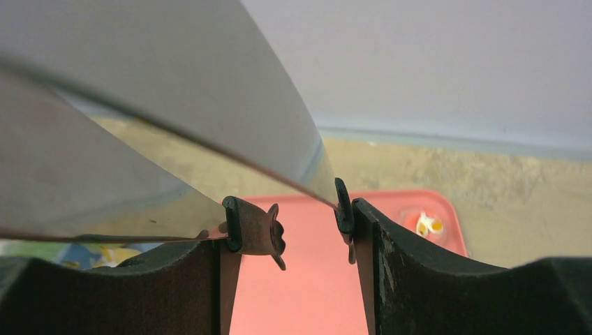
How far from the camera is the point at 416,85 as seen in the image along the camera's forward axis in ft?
1.257

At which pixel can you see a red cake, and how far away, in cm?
(425, 223), 31.8 cm

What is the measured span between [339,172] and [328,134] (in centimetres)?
7.2

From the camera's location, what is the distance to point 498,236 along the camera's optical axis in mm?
335

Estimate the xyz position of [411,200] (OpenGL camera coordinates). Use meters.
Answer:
(0.134, -0.034, -0.370)

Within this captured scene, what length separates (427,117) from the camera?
420mm

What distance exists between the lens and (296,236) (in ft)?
1.200

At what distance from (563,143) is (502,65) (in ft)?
0.509

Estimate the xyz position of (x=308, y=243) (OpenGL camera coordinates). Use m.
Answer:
(0.008, -0.084, -0.358)

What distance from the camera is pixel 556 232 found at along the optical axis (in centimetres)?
32.9

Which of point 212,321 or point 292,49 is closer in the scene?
point 212,321

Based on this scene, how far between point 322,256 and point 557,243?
0.254m

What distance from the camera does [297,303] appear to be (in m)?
0.324

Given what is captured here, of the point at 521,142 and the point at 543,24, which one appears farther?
the point at 521,142

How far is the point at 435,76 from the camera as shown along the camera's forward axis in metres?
0.365

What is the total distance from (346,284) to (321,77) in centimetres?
26.3

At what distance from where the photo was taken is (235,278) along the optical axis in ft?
0.415

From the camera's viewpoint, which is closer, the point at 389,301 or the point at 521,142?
the point at 389,301
